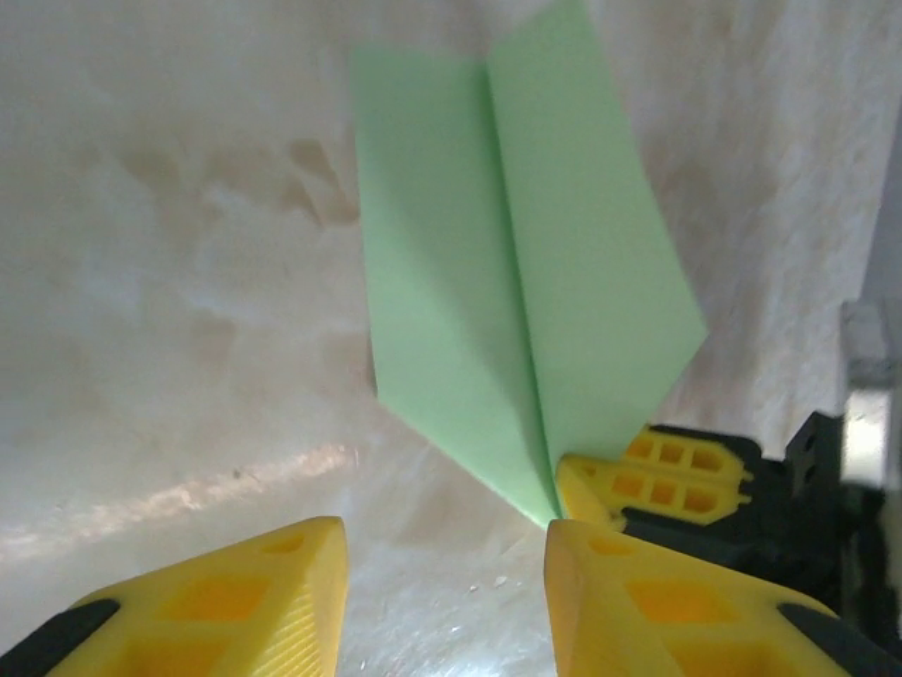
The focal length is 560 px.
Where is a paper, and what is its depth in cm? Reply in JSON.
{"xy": [537, 318], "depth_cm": 19.1}
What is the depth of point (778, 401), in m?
0.43
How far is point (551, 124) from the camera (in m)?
0.16
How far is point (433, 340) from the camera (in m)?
0.17
